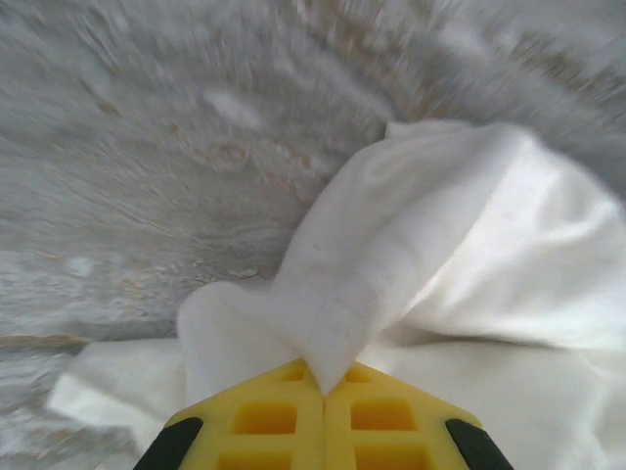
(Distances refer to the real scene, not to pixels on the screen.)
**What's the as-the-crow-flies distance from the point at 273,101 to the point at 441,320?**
147 millimeters or so.

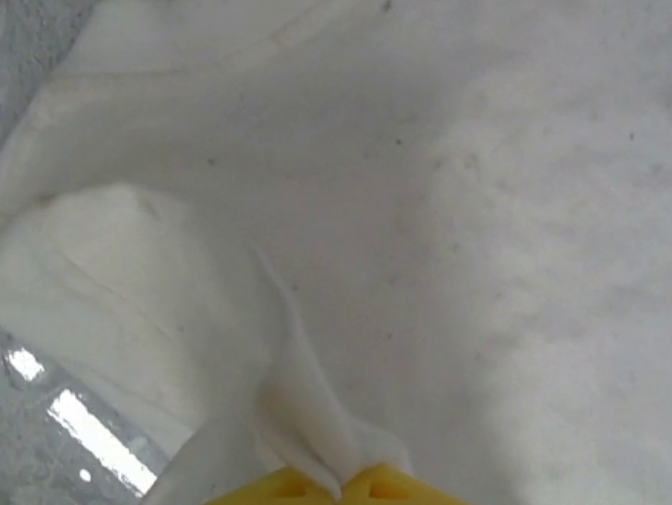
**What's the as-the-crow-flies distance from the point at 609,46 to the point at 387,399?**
148 millimeters or so.

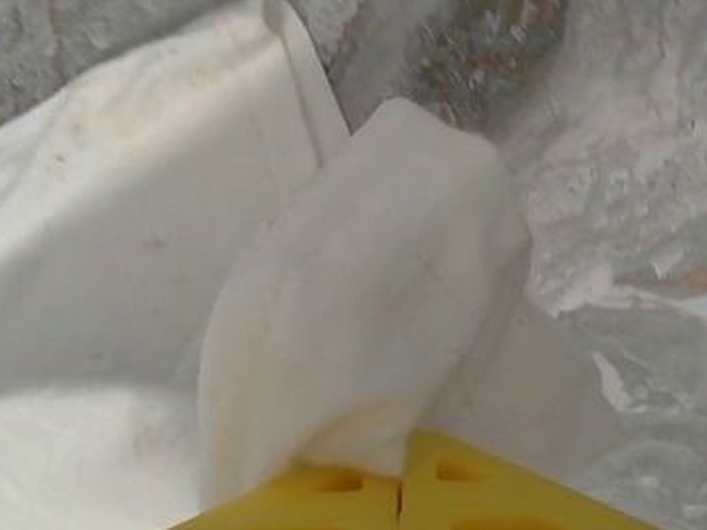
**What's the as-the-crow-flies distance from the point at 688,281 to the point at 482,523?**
196 millimeters or so.

